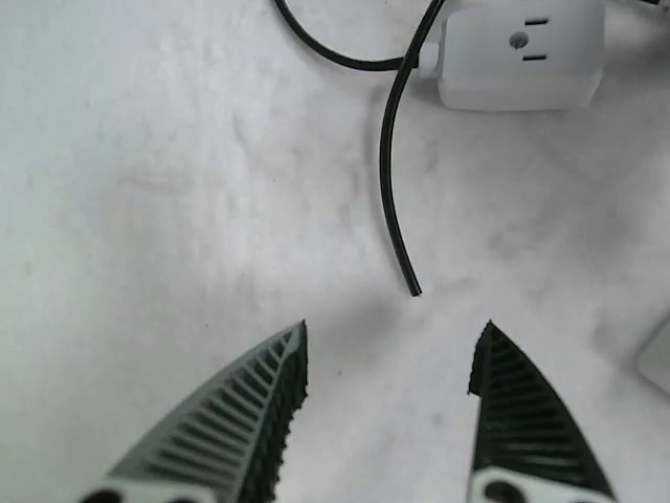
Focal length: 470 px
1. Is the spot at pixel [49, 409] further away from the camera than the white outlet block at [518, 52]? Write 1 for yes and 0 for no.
1
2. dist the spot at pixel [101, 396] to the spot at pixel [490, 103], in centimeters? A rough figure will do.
Approx. 16 centimeters.
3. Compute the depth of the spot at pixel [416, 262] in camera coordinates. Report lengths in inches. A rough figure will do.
Approx. 6 inches.
